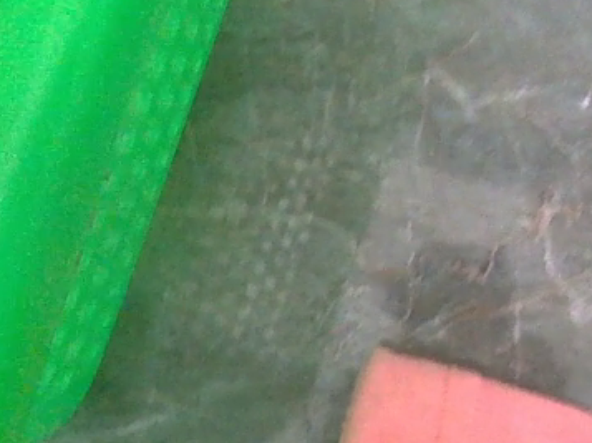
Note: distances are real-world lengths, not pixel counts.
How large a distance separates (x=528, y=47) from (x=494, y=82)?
0.42 inches

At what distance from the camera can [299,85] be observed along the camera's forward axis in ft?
0.514

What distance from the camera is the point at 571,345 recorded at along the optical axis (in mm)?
137

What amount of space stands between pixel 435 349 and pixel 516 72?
6.5cm

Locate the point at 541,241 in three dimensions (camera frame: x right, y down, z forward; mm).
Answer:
(54, 4, 140)

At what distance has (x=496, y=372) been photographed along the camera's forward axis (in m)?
0.139

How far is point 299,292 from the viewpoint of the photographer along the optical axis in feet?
0.496

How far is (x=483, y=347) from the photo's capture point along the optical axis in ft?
0.462

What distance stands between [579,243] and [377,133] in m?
0.051

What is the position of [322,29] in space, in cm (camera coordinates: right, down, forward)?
(0.7, -4.5, 15.7)

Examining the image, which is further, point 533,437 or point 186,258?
point 186,258

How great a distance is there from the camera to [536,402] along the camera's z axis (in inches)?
5.32

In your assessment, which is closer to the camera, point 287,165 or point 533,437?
point 533,437

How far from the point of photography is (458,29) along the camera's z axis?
15.0 cm

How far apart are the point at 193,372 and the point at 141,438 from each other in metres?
0.021

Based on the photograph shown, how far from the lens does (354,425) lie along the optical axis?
0.145m

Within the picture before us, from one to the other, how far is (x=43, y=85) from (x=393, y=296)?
0.102 meters

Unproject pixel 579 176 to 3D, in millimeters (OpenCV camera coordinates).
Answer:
(63, -10, 140)

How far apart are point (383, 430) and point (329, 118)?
7.2cm

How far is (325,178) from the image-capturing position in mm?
153
